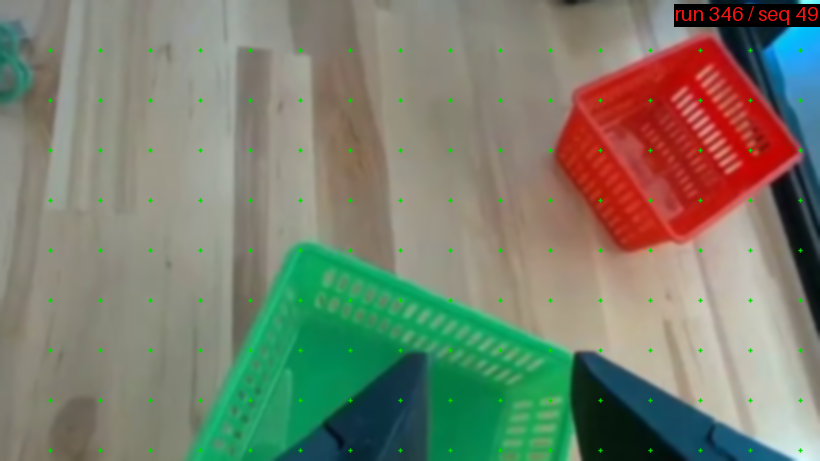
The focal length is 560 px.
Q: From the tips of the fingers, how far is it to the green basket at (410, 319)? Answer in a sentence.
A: The gap between the jaw tips and the green basket at (410, 319) is about 17.3 centimeters.
